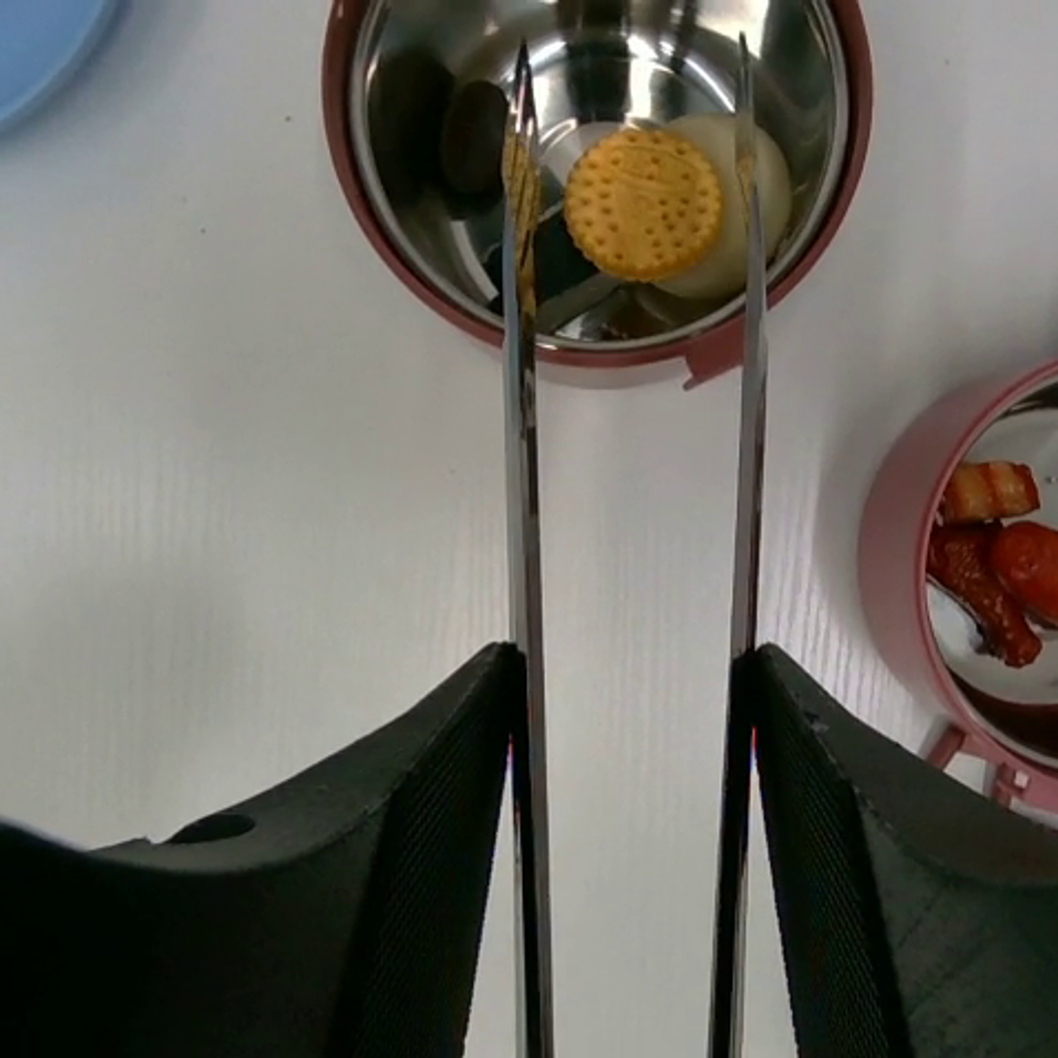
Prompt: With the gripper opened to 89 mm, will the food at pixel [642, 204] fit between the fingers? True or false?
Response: true

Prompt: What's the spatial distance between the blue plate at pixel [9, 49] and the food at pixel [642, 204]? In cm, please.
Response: roughly 24 cm

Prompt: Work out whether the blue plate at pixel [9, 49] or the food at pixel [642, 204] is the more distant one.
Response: the blue plate

